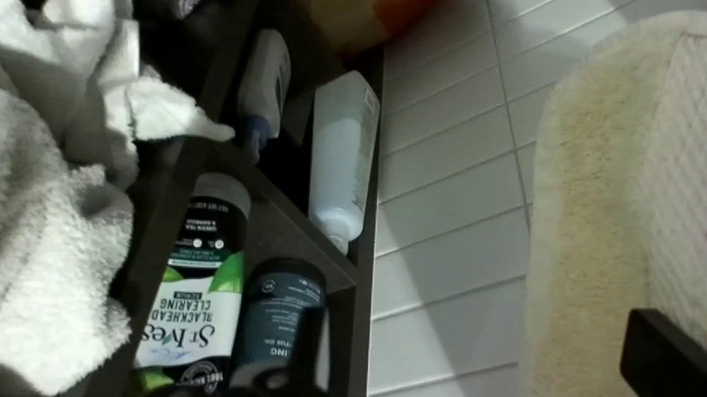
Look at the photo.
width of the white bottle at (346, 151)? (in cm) Approximately 6.0 centimetres.
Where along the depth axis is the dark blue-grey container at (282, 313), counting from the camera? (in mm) Approximately 425 millimetres.
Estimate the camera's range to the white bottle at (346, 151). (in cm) Approximately 53.6 centimetres.
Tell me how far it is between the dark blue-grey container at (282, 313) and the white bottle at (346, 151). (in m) Approximately 0.191 metres.
